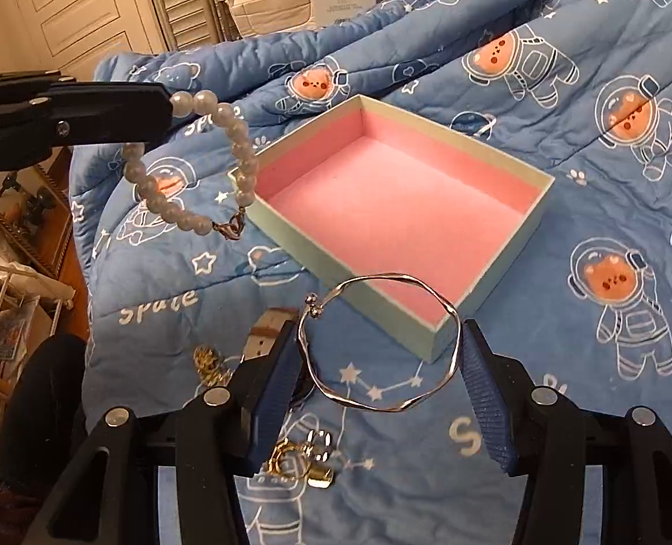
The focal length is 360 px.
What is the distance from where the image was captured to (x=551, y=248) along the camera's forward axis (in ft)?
0.757

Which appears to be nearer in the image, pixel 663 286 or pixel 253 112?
pixel 663 286

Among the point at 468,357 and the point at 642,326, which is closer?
the point at 468,357

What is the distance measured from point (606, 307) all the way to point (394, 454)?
6.71 inches

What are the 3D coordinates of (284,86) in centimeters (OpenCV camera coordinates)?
(-6.1, -20.3, 35.4)

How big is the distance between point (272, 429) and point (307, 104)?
348 mm

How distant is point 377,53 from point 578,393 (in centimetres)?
35.3

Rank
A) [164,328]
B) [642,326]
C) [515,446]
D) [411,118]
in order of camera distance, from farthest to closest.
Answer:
1. [411,118]
2. [164,328]
3. [642,326]
4. [515,446]

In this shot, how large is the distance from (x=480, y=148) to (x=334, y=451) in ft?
0.765

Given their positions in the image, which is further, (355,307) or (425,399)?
(355,307)

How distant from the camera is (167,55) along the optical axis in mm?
360

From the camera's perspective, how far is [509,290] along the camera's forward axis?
0.725ft

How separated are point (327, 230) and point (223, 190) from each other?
11.5 centimetres

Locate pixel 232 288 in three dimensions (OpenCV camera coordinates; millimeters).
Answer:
(-78, 13, 260)

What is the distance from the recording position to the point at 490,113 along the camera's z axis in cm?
30.5

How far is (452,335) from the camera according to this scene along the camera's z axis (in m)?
0.196

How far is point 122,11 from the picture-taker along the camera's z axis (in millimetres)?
1324

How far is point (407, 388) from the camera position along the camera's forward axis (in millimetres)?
199

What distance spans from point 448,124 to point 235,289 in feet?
0.875

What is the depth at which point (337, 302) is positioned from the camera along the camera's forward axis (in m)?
0.240

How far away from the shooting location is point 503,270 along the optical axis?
21.7cm

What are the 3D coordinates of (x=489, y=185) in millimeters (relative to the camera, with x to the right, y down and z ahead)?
(123, -69, 262)

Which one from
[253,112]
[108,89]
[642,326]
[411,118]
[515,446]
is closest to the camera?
[515,446]
